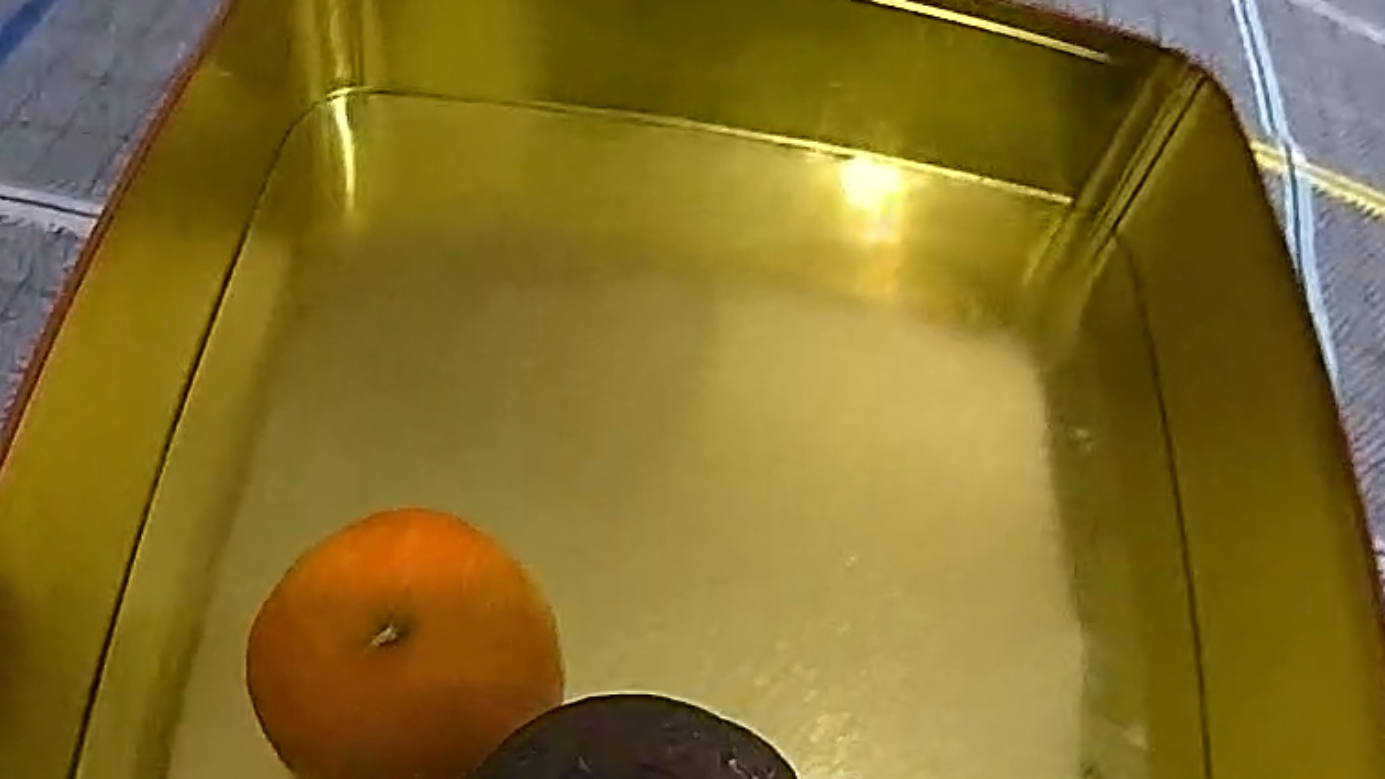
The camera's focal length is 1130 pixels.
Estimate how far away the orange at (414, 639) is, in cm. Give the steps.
True size ≈ 3.9 cm
Edges: (278, 755), (513, 557)
Size in the image = √((513 − 278)² + (755 − 557)²) = 307 px
Depth = focal length × true size / size in the image = 1130 × 3.9 / 307 = 14.4 cm
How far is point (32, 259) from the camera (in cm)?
19.4
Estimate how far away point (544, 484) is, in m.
0.18
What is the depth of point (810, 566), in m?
0.18
